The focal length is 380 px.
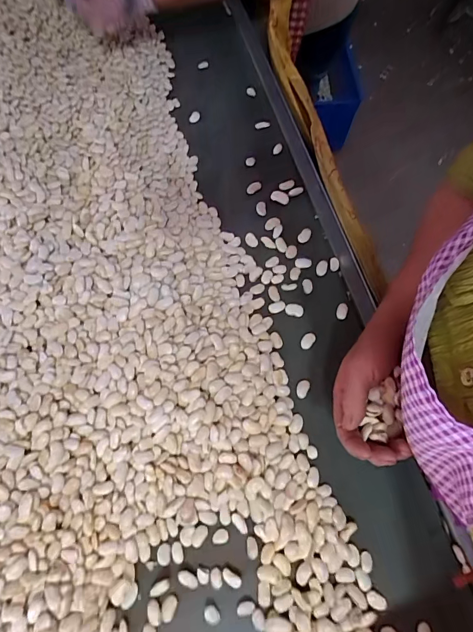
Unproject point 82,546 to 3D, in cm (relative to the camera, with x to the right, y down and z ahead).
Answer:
(-14.7, 22.1, 36.6)

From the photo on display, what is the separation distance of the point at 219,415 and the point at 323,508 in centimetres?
13.6

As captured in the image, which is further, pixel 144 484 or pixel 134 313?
pixel 134 313

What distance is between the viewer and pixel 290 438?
41.0cm

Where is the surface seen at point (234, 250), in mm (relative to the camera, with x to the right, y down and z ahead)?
(-2, -84, 494)

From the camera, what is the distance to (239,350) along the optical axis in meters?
0.44

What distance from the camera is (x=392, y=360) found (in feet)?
1.14

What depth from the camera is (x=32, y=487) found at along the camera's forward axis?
37.7 cm

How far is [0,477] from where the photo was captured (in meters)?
0.37

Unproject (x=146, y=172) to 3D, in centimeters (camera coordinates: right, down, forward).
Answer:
(-12.6, -19.9, 52.9)

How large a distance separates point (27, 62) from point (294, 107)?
0.44 meters

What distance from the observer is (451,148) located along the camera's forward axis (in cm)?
151.0

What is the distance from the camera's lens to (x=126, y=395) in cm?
40.7

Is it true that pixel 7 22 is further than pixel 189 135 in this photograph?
Yes

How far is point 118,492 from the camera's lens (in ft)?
1.27

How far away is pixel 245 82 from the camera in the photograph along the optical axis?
0.57 metres

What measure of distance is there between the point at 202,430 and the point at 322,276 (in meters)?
0.24

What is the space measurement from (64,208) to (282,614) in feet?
1.70

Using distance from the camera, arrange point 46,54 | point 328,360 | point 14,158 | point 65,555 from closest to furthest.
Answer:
1. point 65,555
2. point 328,360
3. point 14,158
4. point 46,54

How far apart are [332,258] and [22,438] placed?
402 mm

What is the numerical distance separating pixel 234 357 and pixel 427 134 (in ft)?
5.11

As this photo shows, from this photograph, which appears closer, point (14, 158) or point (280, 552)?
point (280, 552)

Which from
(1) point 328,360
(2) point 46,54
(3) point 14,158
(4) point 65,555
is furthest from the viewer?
(2) point 46,54
